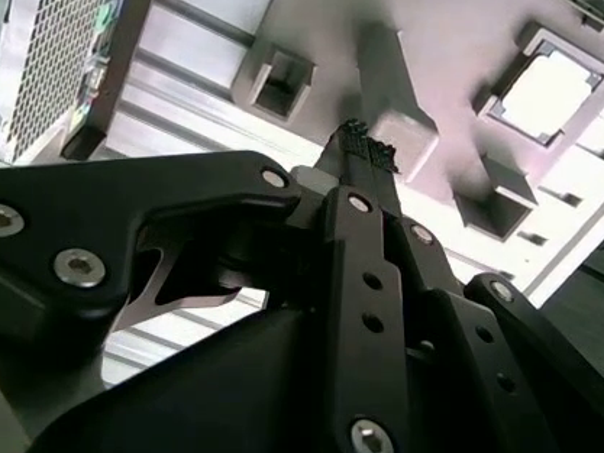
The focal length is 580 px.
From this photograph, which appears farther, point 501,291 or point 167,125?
point 167,125

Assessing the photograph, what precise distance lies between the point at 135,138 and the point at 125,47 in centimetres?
7.2

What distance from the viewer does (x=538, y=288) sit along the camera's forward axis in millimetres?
458

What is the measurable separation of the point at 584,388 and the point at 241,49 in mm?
310

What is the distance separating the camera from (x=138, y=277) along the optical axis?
0.320 ft

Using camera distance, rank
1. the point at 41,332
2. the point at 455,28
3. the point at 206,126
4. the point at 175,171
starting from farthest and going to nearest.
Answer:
1. the point at 206,126
2. the point at 455,28
3. the point at 175,171
4. the point at 41,332

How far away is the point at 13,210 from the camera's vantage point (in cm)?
7.7

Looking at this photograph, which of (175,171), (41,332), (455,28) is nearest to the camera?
(41,332)

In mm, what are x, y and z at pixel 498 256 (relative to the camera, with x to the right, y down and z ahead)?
(153, 23, 444)

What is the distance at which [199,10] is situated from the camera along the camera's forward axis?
349 mm

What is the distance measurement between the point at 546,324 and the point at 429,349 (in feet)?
0.105

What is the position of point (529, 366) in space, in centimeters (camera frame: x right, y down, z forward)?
(4.2, 2.6, 10.5)

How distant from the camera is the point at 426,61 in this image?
0.353 m

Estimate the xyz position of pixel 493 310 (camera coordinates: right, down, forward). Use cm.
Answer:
(3.8, 1.6, 11.3)

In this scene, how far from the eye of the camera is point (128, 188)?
92 mm

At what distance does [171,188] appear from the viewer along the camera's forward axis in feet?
0.318

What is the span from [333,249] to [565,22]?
307 mm

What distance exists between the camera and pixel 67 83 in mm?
295

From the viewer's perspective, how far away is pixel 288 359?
80 mm

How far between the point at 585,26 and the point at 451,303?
1.005 feet

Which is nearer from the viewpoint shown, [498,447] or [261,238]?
[498,447]

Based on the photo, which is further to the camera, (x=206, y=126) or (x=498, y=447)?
(x=206, y=126)

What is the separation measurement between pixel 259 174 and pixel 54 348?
55mm
